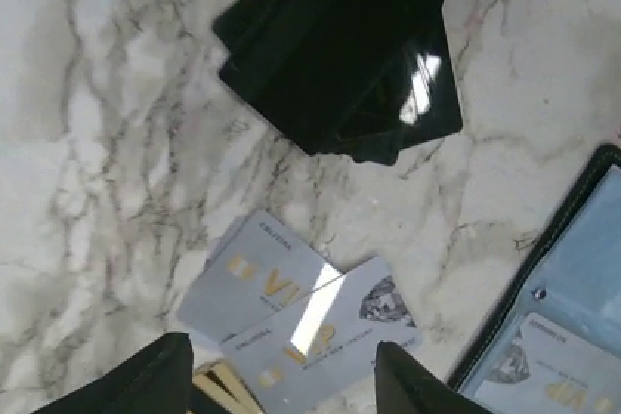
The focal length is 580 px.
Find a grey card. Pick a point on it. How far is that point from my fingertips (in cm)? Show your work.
Where the fingertips would meet: pixel (277, 355), depth ~ 14.9 cm
Grey card: pixel (300, 357), depth ~ 28.2 cm
Forward = object depth - fingertip depth = 28.2 - 14.9 = 13.3 cm
Right of the fingertips ~ 0.6 cm
Down from the fingertips ~ 1.8 cm
Distance = sqrt(forward**2 + right**2 + down**2) = sqrt(13.3**2 + 0.6**2 + 1.8**2) = 13.4 cm
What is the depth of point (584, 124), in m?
0.276
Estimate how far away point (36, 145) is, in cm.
23.8
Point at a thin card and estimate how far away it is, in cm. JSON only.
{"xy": [556, 385], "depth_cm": 30.6}
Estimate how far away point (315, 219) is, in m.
0.268
